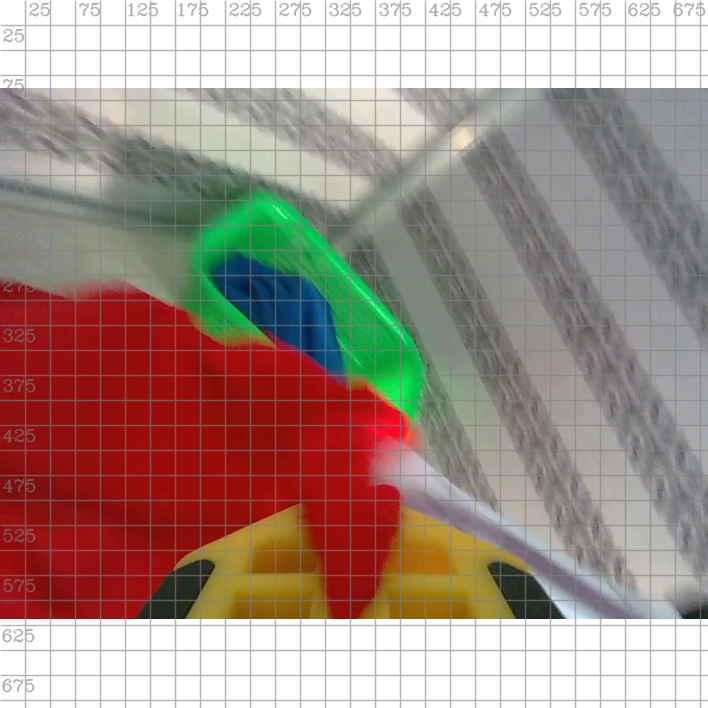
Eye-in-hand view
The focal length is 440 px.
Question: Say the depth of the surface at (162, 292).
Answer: around 53.3 centimetres

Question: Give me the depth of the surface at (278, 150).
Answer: around 58.7 centimetres

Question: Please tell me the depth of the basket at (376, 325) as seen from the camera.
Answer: around 72.2 centimetres

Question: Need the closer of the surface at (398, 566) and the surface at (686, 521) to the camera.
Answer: the surface at (398, 566)

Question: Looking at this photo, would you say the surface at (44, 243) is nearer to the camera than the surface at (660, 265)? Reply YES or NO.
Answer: YES

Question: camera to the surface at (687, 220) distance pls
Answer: around 51.8 centimetres

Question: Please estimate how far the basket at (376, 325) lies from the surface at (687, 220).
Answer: around 42.9 centimetres

